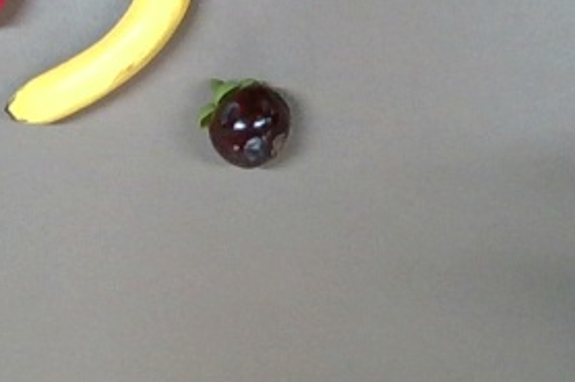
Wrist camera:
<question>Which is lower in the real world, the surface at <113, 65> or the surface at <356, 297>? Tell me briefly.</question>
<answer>The surface at <356, 297> is lower.</answer>
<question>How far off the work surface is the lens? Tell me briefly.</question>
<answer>The camera is at 60.6 centimeters.</answer>
